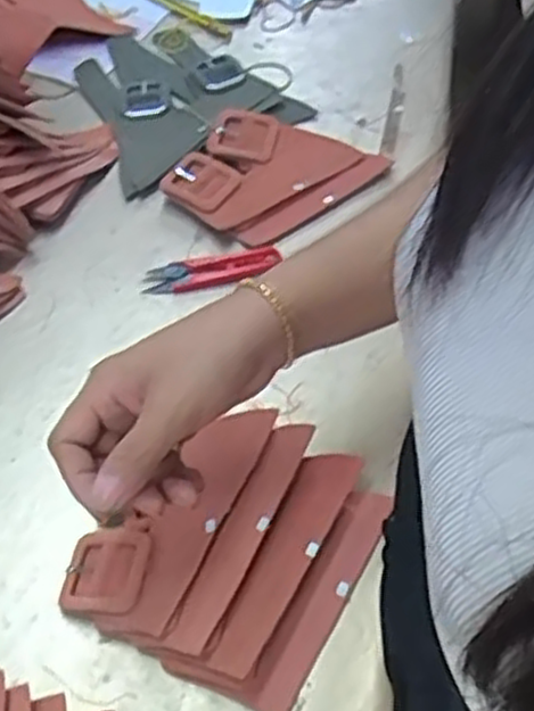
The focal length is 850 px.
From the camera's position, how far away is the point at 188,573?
17.98 inches

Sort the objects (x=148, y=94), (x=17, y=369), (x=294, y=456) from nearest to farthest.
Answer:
(x=294, y=456), (x=17, y=369), (x=148, y=94)

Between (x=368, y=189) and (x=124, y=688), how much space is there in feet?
1.321

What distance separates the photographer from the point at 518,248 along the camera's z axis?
274 mm

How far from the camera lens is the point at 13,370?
1.848ft

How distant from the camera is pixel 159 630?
44.4cm

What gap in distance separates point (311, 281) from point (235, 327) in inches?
1.83

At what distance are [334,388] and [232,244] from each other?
0.142 meters

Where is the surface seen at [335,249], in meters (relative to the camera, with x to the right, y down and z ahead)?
(0.035, -0.055, 0.439)

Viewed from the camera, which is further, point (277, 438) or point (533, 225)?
point (277, 438)

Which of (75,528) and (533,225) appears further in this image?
(75,528)

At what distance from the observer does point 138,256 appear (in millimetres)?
627

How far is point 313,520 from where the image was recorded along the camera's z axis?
19.15 inches

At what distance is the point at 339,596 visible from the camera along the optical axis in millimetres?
481

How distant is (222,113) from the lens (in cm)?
69.3

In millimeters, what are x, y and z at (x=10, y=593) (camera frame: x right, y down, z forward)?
(-144, 134, 477)

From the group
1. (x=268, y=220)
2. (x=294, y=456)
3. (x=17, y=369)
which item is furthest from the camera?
(x=268, y=220)

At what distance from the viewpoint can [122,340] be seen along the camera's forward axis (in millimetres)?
587

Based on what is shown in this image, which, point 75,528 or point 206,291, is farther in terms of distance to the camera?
point 206,291

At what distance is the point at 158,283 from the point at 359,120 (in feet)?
0.777

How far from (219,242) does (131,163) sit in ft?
0.354

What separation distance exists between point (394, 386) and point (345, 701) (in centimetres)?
20.2

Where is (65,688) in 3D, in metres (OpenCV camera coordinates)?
(-0.106, 0.175, 0.450)
